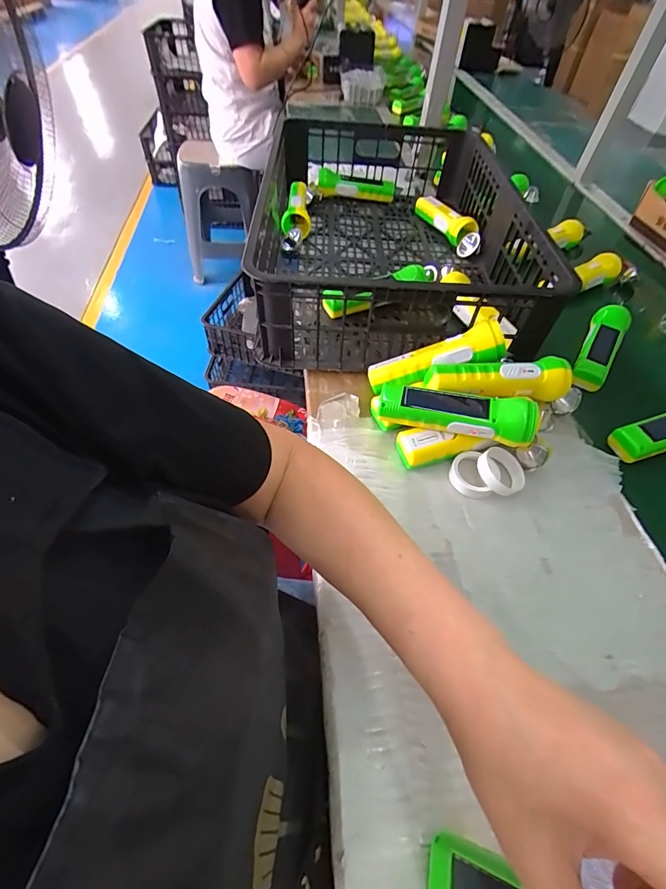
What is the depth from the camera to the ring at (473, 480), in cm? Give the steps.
Edge pixels: (470, 451), (470, 498)
Physical span parallel to the image plane ~ 5.2 cm
Span in pixels = 498 - 451 = 47 px
Focal length ~ 400 px
Distance from the camera = focal length * physical span / span in pixels = 400 * 5.2 / 47 = 44.3 cm
